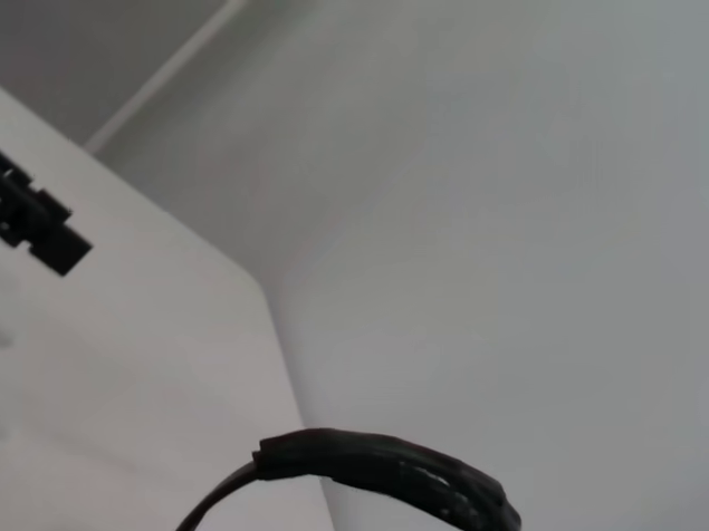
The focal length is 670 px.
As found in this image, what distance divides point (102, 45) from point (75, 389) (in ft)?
3.694

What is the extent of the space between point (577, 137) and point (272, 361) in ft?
1.103

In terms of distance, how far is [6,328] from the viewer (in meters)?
0.367

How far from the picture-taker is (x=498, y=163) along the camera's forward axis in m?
0.636

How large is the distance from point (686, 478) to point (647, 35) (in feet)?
1.313

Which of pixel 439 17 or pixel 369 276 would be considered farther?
pixel 439 17

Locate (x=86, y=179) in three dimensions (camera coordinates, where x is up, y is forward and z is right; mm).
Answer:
(72, 571, -223)

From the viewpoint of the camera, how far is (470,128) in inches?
27.19

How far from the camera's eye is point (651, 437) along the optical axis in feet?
1.370

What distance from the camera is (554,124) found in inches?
24.34

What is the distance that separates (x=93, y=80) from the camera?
4.475 feet

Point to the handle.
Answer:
(383,467)

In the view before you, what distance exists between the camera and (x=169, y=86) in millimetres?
1369

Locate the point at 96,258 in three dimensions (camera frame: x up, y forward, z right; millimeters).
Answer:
(5, 493, -186)

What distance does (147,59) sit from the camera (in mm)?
1378

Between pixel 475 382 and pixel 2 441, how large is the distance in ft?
1.071

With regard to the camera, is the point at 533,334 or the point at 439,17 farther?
the point at 439,17
